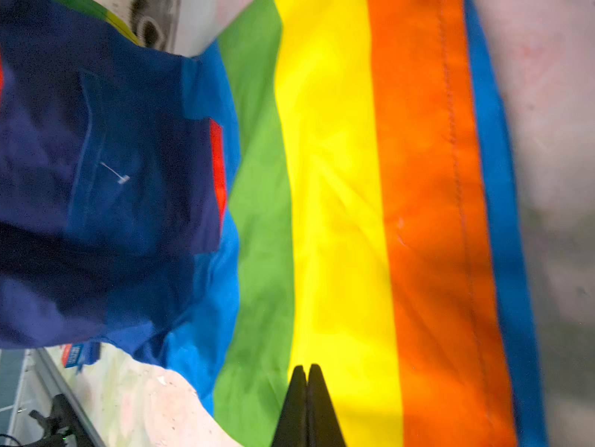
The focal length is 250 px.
Tell me if the spot at pixel <252, 304> is farther away than the spot at pixel <489, 86>.
yep
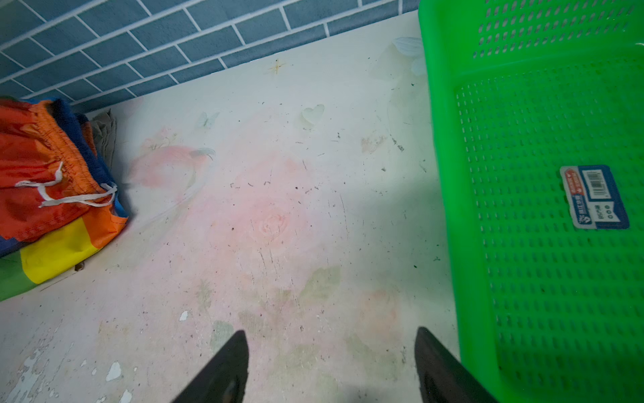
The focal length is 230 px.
Tell me if the spot at pixel <437, 299> is farther away than the spot at pixel <60, 65>.
nope
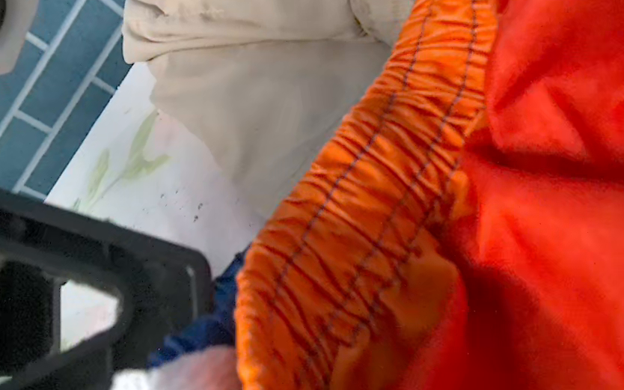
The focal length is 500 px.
Tell me if the spot at pixel <74, 96> is farther away than the spot at pixel <153, 47>.
yep
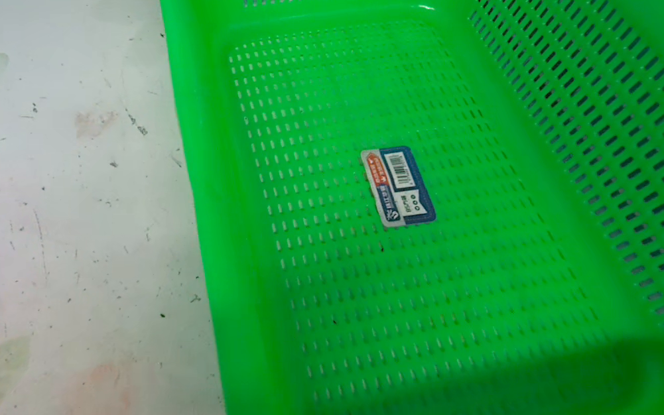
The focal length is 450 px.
Tell me if the spot at pixel <122, 335> is farther away than the spot at pixel <432, 156>.
nope
